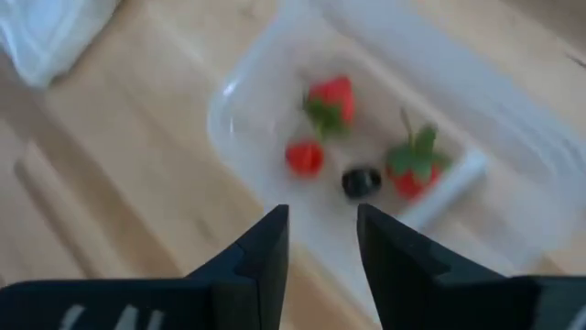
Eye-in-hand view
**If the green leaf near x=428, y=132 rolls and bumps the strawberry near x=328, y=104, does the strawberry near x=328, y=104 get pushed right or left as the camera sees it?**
Left.

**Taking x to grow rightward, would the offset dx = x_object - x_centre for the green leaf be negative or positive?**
Positive.

